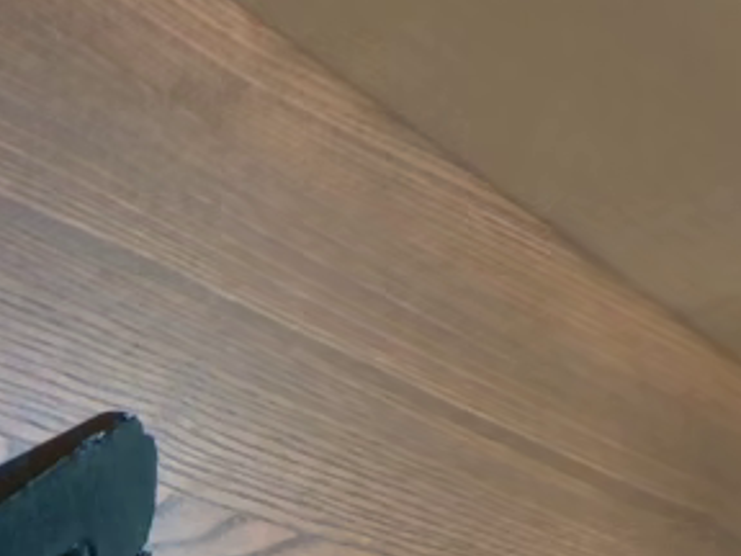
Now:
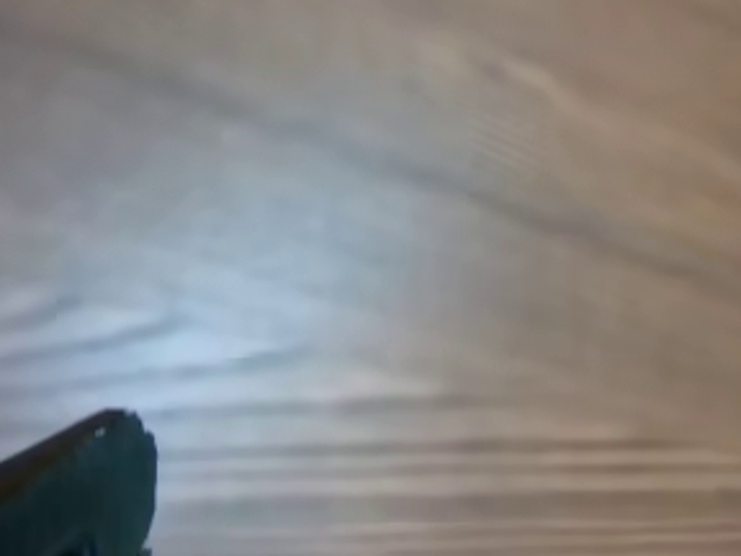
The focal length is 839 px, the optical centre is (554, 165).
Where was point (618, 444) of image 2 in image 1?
out of view
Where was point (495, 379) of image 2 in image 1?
out of view
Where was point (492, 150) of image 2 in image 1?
out of view
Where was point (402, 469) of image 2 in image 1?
out of view
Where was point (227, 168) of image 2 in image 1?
out of view
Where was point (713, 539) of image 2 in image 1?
out of view
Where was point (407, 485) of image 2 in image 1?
out of view
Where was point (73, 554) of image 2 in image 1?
on the gripper
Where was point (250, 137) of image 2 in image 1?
out of view
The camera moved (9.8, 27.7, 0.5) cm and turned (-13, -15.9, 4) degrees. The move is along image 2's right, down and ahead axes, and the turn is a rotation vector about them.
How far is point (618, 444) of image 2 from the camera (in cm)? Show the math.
In image 1: out of view, so can't triangulate
Depth by eye ≈ 39.5 cm
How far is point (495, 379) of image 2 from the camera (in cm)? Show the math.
In image 1: out of view, so can't triangulate
Depth by eye ≈ 36.9 cm
